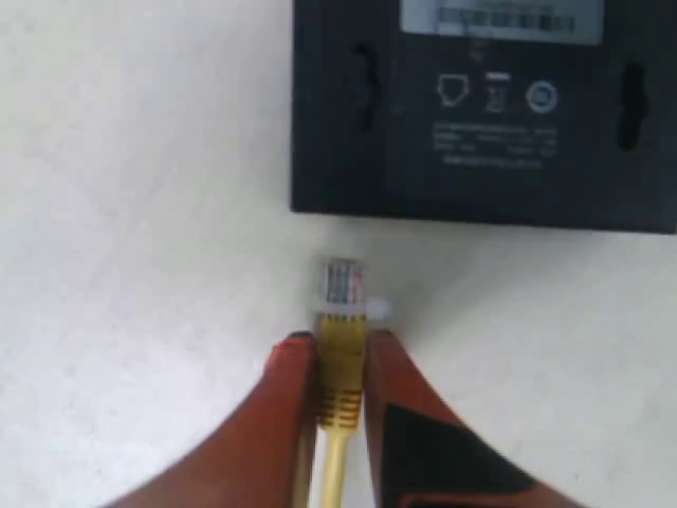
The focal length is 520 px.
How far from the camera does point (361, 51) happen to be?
105 mm

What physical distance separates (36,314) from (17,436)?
0.034 metres

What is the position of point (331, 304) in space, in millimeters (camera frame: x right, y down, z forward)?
(-1, 17, 117)

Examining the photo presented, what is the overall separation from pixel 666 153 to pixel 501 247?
0.136 ft

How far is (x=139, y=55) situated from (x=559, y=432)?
0.145 meters

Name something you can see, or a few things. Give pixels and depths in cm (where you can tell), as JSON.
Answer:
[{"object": "black network box", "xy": [467, 115], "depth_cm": 10.7}, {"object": "yellow ethernet cable", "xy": [341, 365]}]

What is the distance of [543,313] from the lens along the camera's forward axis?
13.7 cm

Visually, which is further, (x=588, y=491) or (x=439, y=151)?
(x=588, y=491)

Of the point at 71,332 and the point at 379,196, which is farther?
the point at 71,332

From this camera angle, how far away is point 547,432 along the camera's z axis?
142 mm

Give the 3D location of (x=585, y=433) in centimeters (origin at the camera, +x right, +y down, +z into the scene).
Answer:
(6.7, 5.5, 14.2)

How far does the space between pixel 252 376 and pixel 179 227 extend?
43 mm

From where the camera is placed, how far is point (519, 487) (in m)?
0.063

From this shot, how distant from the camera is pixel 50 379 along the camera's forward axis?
137 millimetres

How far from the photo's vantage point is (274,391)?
8.8 centimetres

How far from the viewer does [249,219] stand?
132mm

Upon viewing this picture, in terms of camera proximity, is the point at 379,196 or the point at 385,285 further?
the point at 385,285

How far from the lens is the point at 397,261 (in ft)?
0.441
